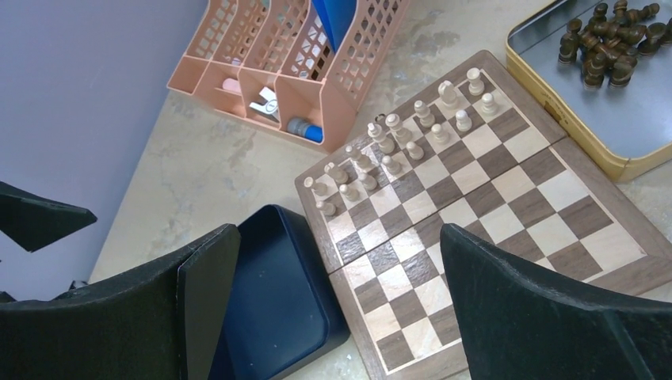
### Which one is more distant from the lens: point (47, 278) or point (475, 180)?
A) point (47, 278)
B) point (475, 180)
A)

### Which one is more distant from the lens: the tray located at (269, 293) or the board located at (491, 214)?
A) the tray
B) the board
A)

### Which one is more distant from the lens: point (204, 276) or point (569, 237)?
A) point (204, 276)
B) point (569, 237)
B)

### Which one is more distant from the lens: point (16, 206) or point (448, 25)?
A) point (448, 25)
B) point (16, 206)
A)

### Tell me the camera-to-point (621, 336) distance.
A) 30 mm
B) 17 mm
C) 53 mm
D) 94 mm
C)

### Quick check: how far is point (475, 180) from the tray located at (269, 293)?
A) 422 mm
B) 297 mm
B)

